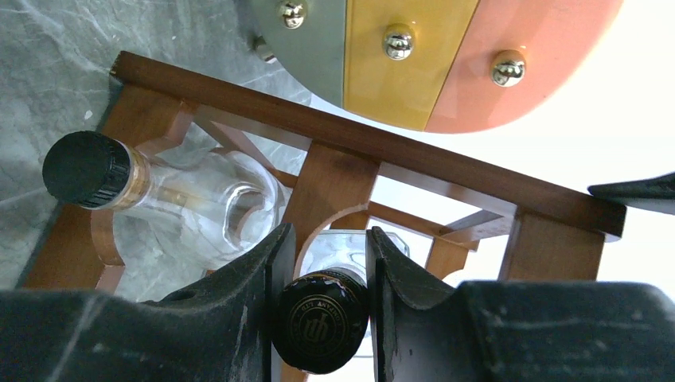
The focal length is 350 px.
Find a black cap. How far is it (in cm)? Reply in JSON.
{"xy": [87, 162], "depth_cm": 13.3}
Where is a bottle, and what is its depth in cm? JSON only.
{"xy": [209, 203], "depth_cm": 19.5}
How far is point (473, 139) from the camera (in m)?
0.539
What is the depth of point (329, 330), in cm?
10.1
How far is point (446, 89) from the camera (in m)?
0.264
